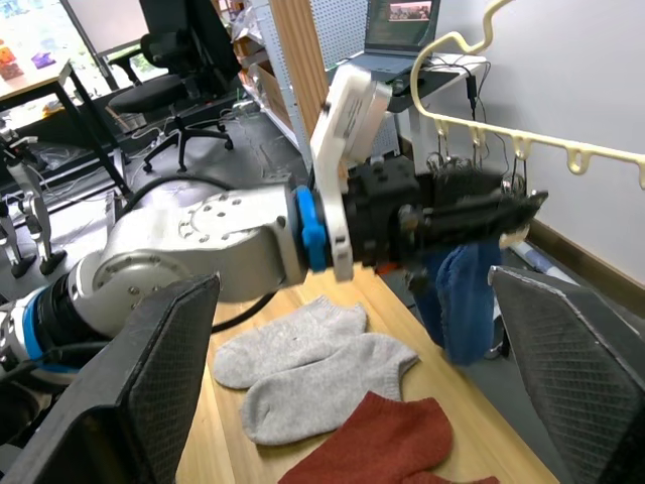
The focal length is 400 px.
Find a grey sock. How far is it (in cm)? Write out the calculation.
Location: (298, 403)
Endpoints: (245, 428), (413, 352)
Apparent span = √((413 - 245)² + (428 - 352)²) = 184 px
Real span ≈ 18.0 cm
Depth = focal length · real span / apparent span = 400 · 18.0 / 184 = 39.1 cm
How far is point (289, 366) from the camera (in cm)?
42.2
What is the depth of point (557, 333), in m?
0.077
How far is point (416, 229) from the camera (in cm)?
21.9
